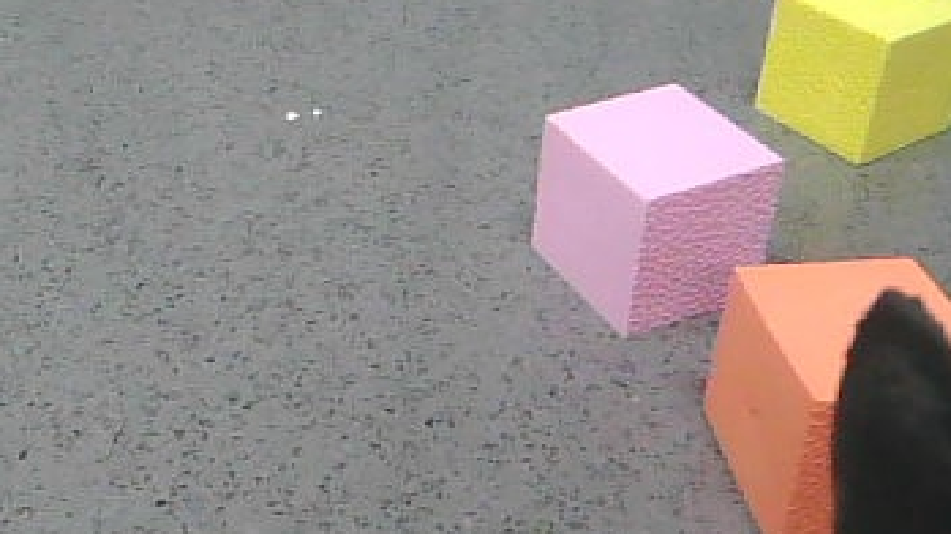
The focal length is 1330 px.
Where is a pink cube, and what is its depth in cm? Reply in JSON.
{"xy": [652, 189], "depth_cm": 44.5}
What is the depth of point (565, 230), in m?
0.489
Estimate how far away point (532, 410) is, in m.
0.438
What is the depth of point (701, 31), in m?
0.686
